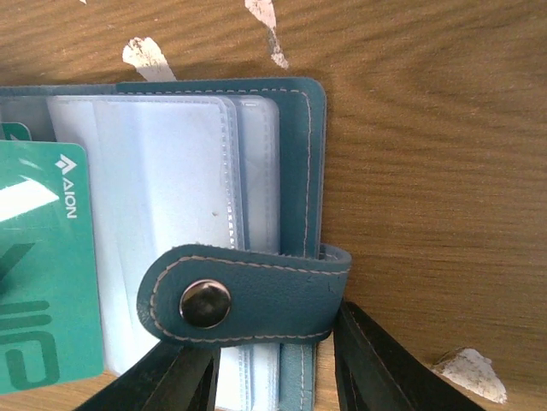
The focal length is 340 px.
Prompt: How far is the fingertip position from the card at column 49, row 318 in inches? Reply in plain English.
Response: The fingertips are 2.5 in from the card at column 49, row 318.

